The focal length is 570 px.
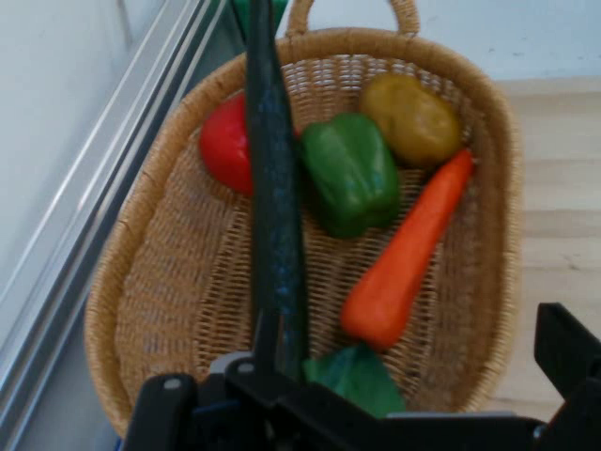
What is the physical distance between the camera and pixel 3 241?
1.742 feet

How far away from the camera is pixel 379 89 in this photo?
1.435 feet

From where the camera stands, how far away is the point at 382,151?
402mm

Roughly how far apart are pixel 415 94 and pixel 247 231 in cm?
16.7

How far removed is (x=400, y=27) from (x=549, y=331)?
341 mm

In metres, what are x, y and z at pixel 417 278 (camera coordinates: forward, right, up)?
(0.383, 0.078, -0.036)

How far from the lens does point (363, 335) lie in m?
0.360

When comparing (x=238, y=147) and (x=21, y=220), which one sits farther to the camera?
(x=21, y=220)

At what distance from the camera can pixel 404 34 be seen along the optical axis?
44.7cm

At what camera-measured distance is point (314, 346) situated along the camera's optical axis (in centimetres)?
39.2

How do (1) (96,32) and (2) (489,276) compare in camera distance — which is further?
(1) (96,32)

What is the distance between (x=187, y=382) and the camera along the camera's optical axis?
0.405ft

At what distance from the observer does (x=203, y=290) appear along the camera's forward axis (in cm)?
43.2

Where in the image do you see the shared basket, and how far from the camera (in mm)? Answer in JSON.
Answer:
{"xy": [159, 282], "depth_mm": 418}

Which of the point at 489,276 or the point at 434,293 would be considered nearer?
the point at 489,276

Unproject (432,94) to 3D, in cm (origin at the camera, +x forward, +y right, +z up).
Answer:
(43.2, 9.9, 9.9)

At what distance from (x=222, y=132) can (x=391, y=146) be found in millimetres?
129

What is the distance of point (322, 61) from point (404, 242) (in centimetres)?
18.7
